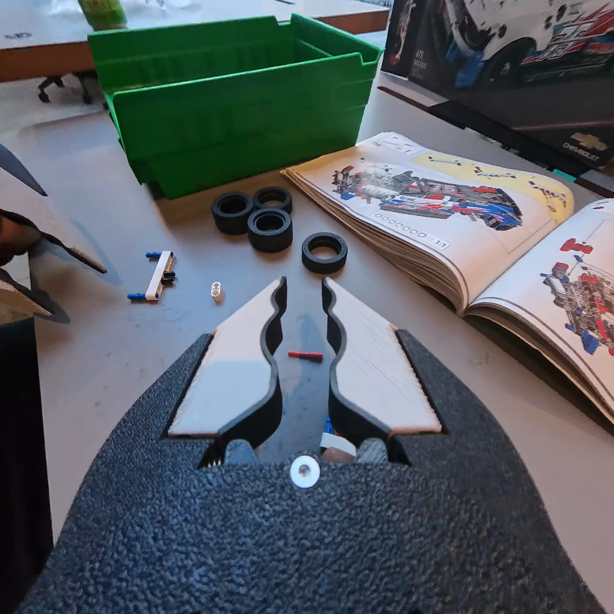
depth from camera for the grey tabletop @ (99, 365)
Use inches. It's roughly 7.4 in from the lens.
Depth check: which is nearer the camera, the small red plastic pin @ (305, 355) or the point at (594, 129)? The small red plastic pin @ (305, 355) is nearer.
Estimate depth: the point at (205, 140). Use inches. Its depth is about 10.4 in.
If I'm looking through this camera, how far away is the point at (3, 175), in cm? Roughly 18.2 cm.
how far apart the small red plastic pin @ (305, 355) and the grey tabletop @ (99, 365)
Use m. Straight line: 0.150 m.
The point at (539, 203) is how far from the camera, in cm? 24.5 cm.
